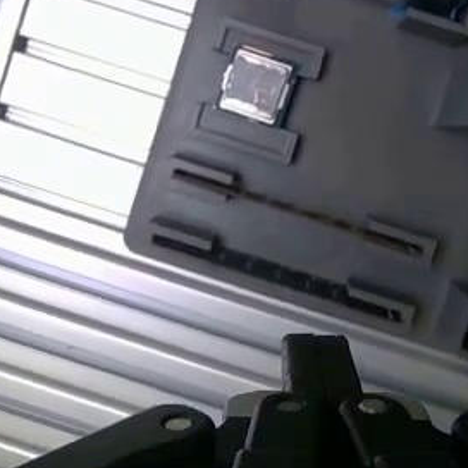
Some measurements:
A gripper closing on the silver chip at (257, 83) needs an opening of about 3.5 cm.
